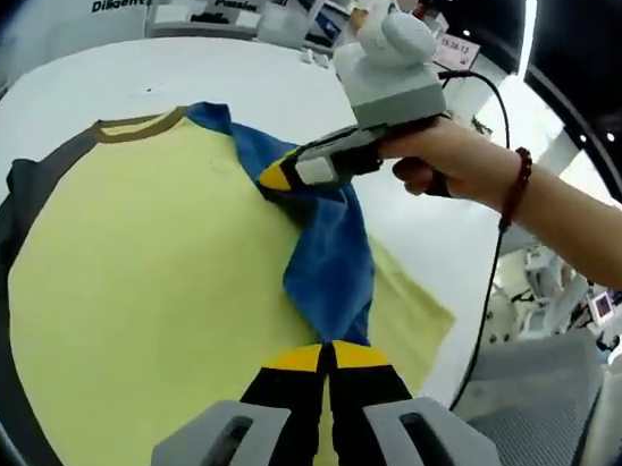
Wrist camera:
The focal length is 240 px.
dist the garment at pixel (x=144, y=294) to the spot at (x=493, y=124) in m? No need to be exact. The distance separating the garment at pixel (x=144, y=294) and the spot at (x=493, y=124) is roughly 4.68 meters.
dist the spot at (x=303, y=294) to the spot at (x=389, y=200) in m? No need to be exact. The distance separating the spot at (x=303, y=294) and the spot at (x=389, y=200) is roughly 0.22 meters.
dist the spot at (x=234, y=48) to the spot at (x=246, y=161) in m? No need to be exact. The distance separating the spot at (x=234, y=48) and the spot at (x=246, y=161) is roughly 0.69 meters.
dist the spot at (x=227, y=196) to the spot at (x=241, y=151) in m? No need to be exact. The distance separating the spot at (x=227, y=196) and the spot at (x=241, y=151) is roughly 0.07 meters.
Give me the range from the camera to the spot at (x=389, y=200). (Unit: m) No need to be exact. From the lens, the spot at (x=389, y=200) is about 0.34 meters away.
Which is closer to the camera if you compare the spot at (x=234, y=48) and the garment at pixel (x=144, y=294)? Between the garment at pixel (x=144, y=294) and the spot at (x=234, y=48), the nearer to the camera turns out to be the garment at pixel (x=144, y=294).
Range to the spot at (x=241, y=151) in m? No need to be exact. The distance between the lens and the spot at (x=241, y=151) is 0.26 meters.
The spot at (x=493, y=124) is it farther from camera than the spot at (x=227, y=196)? Yes
